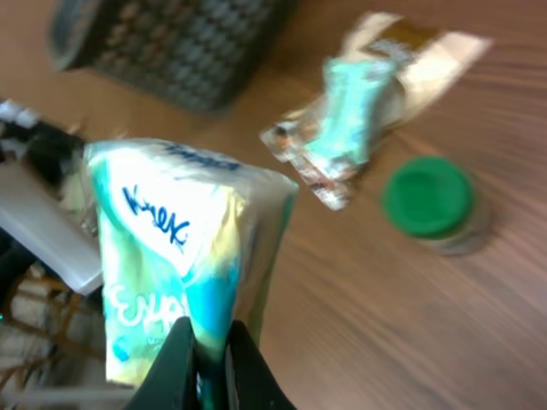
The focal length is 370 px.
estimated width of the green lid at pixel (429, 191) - 6.2 cm
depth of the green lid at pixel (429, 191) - 28.6 cm
